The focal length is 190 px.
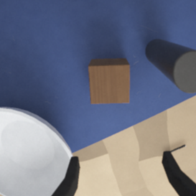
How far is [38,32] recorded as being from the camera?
0.15 meters

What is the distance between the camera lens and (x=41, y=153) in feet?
0.63

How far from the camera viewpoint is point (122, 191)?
0.22 metres

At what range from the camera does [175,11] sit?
0.14 meters

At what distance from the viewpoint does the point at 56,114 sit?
17.8 centimetres

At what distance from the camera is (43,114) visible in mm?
178

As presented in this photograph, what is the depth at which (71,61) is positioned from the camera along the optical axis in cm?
15.9
